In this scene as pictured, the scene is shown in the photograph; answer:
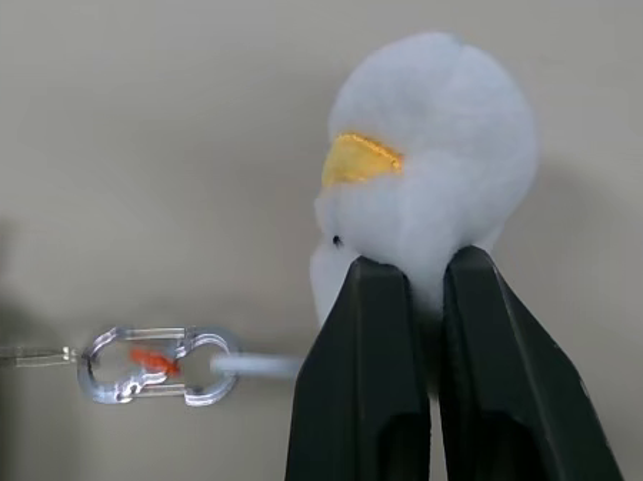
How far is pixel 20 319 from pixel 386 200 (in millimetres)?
121

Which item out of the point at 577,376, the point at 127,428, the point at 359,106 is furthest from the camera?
the point at 127,428

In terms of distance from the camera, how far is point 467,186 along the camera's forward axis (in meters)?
0.083

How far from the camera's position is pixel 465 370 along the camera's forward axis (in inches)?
2.56

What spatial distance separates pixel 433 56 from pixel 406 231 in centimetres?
3.0

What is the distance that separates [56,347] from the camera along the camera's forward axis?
6.04 inches

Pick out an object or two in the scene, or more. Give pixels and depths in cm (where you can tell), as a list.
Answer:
- clear clip (153, 363)
- white-yellow ball charm (433, 153): 8.4 cm

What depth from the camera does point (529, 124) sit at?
0.089 m

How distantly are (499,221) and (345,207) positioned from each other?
0.081 feet

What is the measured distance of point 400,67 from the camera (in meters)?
0.090

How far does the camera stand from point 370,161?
0.089 meters

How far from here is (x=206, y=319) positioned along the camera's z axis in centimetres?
15.3

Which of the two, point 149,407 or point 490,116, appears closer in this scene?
point 490,116

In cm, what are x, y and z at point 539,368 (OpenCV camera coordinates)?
(2.5, 1.5, 6.4)

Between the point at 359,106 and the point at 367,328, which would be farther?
the point at 359,106

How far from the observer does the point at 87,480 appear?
135 millimetres

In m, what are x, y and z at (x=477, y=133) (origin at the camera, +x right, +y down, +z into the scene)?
(0.024, -0.017, 0.085)
